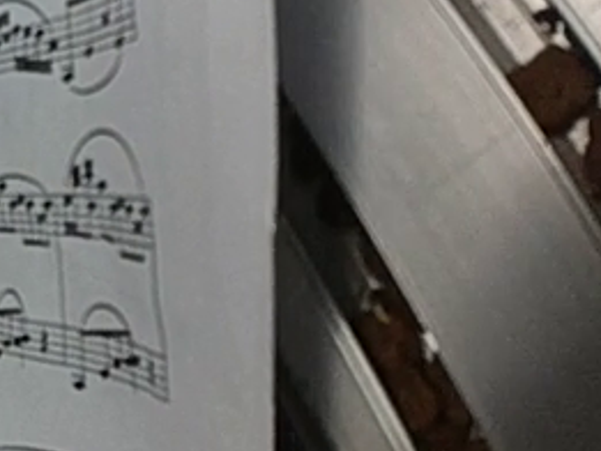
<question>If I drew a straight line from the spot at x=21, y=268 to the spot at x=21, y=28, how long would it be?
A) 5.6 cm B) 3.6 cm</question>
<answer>B</answer>
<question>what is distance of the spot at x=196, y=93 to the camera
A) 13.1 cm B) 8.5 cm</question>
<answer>B</answer>
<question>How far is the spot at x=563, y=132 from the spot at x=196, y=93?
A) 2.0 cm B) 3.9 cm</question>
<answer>B</answer>
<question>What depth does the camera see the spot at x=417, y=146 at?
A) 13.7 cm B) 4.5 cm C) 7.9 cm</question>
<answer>C</answer>
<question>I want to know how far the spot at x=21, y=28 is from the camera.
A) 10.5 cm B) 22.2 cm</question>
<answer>A</answer>
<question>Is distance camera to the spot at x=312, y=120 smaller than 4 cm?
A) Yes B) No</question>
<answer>B</answer>
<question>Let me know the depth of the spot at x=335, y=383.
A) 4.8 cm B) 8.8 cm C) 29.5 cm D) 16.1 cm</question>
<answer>B</answer>
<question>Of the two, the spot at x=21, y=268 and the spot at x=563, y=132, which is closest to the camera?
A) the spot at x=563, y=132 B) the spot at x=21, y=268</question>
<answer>A</answer>
